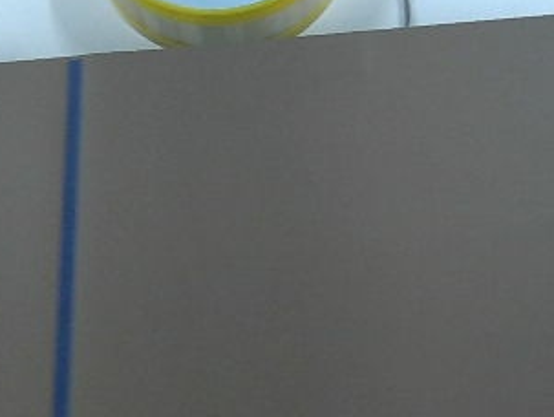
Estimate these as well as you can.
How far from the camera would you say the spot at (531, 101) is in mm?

591 mm

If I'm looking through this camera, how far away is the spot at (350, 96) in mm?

598 mm

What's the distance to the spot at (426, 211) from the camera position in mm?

564 mm

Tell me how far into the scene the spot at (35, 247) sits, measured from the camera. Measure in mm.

565 mm

